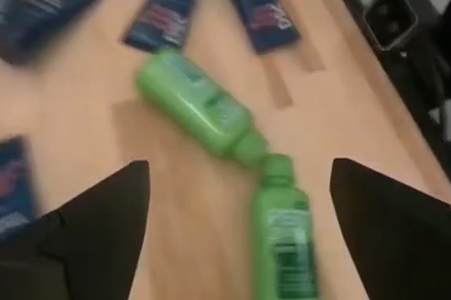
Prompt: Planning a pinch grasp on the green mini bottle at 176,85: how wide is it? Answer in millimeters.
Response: About 35 millimeters.

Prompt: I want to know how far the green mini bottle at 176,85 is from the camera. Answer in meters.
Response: About 0.259 meters.

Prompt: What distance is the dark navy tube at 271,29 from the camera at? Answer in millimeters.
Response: About 324 millimeters.

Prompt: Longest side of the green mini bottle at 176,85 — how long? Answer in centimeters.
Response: About 10.0 centimeters.

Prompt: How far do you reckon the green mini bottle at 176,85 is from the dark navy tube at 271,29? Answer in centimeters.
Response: About 10.8 centimeters.

